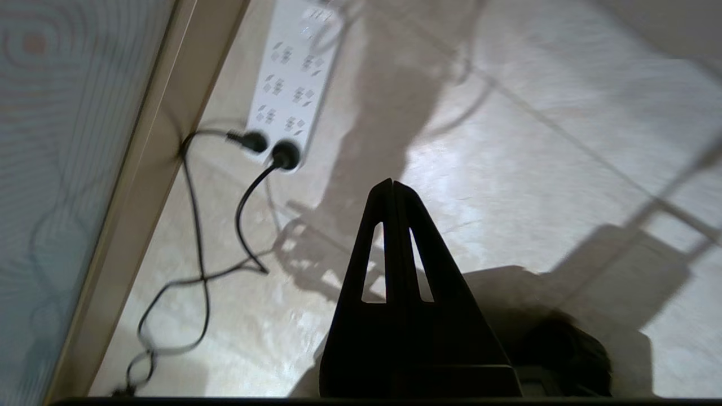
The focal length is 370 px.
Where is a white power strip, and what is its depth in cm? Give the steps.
Pixel: (307, 23)
Endpoints: (259, 73), (324, 89)
Size in the image = √((324 − 259)² + (89 − 73)²) = 67 px
Physical size ≈ 8.7 cm
Distance from the camera = focal length × physical size ÷ size in the image = 370 × 8.7 ÷ 67 = 48.0 cm
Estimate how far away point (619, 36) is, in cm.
42.5
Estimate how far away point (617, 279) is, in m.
0.544
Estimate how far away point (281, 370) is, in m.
0.713
